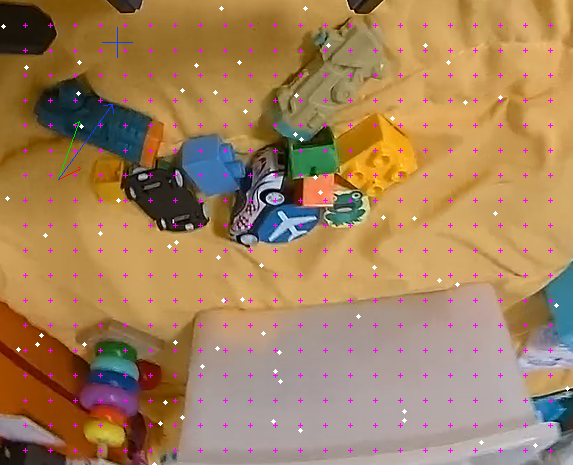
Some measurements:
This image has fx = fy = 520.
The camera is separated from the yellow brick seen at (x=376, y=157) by 9.8 in.
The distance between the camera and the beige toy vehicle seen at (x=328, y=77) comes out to 8.5 in.
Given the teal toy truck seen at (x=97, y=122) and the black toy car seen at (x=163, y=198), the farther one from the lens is the black toy car.
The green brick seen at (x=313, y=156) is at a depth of 9.3 in.
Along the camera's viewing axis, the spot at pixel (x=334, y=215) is 11.7 in out.
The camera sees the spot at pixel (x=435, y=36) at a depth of 8.6 in.
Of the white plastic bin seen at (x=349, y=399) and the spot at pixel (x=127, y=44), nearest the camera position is the spot at pixel (x=127, y=44).
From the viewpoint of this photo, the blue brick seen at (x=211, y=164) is 9.9 in away.
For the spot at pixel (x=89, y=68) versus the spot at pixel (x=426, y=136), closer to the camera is the spot at pixel (x=89, y=68).
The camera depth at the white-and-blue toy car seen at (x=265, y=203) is 10.4 in.
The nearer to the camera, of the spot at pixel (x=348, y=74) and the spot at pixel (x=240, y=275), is the spot at pixel (x=348, y=74).
